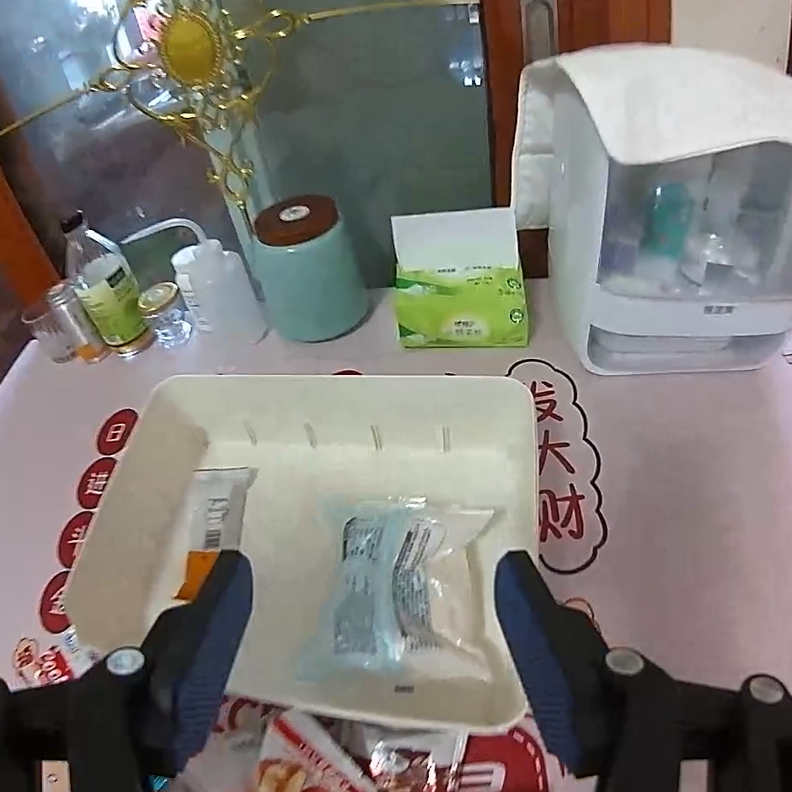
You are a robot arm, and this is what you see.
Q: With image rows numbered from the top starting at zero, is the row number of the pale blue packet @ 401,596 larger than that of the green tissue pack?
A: Yes.
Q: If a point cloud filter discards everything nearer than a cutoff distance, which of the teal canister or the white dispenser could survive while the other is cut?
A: The teal canister.
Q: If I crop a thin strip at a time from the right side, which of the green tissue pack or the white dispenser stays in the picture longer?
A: The green tissue pack.
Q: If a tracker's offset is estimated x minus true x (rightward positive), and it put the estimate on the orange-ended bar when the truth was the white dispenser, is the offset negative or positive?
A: Negative.
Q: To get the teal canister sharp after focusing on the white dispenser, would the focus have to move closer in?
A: No.
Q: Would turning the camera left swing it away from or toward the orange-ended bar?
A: Toward.
